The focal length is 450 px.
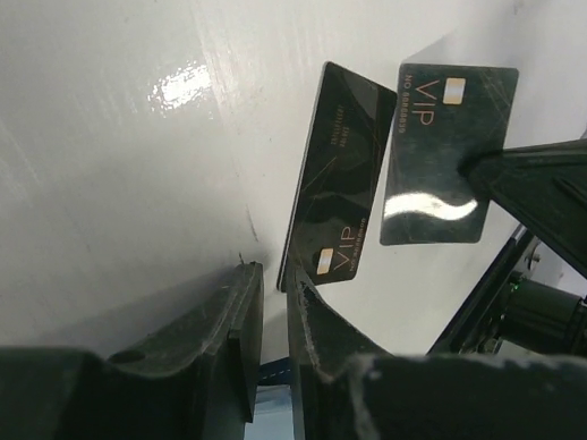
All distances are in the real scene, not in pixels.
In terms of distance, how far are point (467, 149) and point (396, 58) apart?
0.06 meters

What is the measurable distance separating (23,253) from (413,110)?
160 millimetres

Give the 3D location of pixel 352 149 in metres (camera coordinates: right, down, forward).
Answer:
(0.024, -0.028, 0.179)

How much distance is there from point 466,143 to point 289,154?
0.10 meters

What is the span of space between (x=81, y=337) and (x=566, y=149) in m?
0.21

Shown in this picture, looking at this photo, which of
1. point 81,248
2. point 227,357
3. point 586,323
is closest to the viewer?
point 227,357

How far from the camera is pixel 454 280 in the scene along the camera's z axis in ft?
1.06

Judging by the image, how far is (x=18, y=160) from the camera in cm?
9.0

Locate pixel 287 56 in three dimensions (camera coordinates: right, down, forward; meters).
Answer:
(-0.002, -0.051, 0.139)

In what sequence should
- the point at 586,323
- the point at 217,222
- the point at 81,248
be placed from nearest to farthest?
1. the point at 81,248
2. the point at 217,222
3. the point at 586,323

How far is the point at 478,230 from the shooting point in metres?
0.23

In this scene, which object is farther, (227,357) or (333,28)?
(333,28)

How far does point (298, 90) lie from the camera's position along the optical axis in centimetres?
14.6

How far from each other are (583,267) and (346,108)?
129 millimetres

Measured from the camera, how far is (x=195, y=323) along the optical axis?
0.09 metres

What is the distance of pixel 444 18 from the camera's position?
207 mm

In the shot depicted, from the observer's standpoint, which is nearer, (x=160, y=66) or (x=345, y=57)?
(x=160, y=66)

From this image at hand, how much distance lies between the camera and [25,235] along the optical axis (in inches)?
3.72

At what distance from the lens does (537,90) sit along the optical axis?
0.35 m

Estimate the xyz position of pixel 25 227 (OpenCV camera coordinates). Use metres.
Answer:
(-0.058, 0.002, 0.094)

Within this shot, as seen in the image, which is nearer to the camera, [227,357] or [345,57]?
[227,357]

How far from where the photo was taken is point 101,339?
11.5 cm
